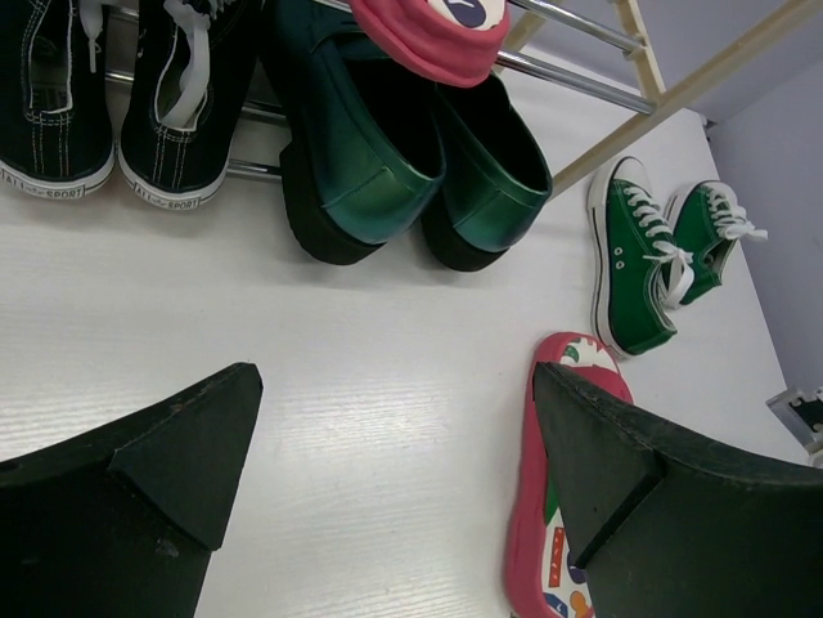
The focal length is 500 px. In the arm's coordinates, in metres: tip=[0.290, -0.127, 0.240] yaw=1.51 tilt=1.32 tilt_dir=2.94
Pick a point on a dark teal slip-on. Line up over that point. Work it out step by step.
Dark teal slip-on: pixel (364, 161)
Going straight down, the gripper lands at: (246, 459)
Gap right in the picture ≈ 0.028 m
Gap up in the picture ≈ 0.166 m
Picture right, in the arm's axes = (cos(yaw), sin(yaw)) = (cos(1.51), sin(1.51)) = (0.061, 0.998)
Picture up, in the arm's axes = (-sin(yaw), cos(yaw)) = (-0.998, 0.061)
Move = gap right · picture right + gap up · picture up = 0.028 · (0.061, 0.998) + 0.166 · (-0.998, 0.061) = (-0.164, 0.038) m
Target = tip + move = (0.290, -0.127) + (-0.164, 0.038) = (0.126, -0.089) m
Length of the move = √((-0.164)² + 0.038²) = 0.168 m
Lined up before moving (within 0.02 m)? 0.168 ≥ 0.02, so no
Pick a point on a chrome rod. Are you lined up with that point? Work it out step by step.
Chrome rod: pixel (567, 18)
Going straight down, the gripper lands at: (246, 459)
Gap right in the picture ≈ 0.145 m
Gap up in the picture ≈ 0.281 m
Picture right, in the arm's axes = (cos(yaw), sin(yaw)) = (cos(1.51), sin(1.51)) = (0.061, 0.998)
Picture up, in the arm's axes = (-sin(yaw), cos(yaw)) = (-0.998, 0.061)
Move = gap right · picture right + gap up · picture up = 0.145 · (0.061, 0.998) + 0.281 · (-0.998, 0.061) = (-0.272, 0.162) m
Target = tip + move = (0.290, -0.127) + (-0.272, 0.162) = (0.018, 0.035) m
Length of the move = √((-0.272)² + 0.162²) = 0.317 m
Lined up (within 0.02 m)? 0.317 ≥ 0.02, so no
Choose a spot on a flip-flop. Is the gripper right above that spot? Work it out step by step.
Flip-flop: pixel (544, 586)
Going straight down, the gripper lands at: (246, 459)
Gap right in the picture ≈ 0.222 m
Gap up in the picture ≈ -0.085 m
Picture right, in the arm's axes = (cos(yaw), sin(yaw)) = (cos(1.51), sin(1.51)) = (0.061, 0.998)
Picture up, in the arm's axes = (-sin(yaw), cos(yaw)) = (-0.998, 0.061)
Move = gap right · picture right + gap up · picture up = 0.222 · (0.061, 0.998) + (-0.085) · (-0.998, 0.061) = (0.098, 0.216) m
Target = tip + move = (0.290, -0.127) + (0.098, 0.216) = (0.388, 0.089) m
Length of the move = √(0.098² + 0.216²) = 0.237 m
Lined up (within 0.02 m)? 0.237 ≥ 0.02, so no
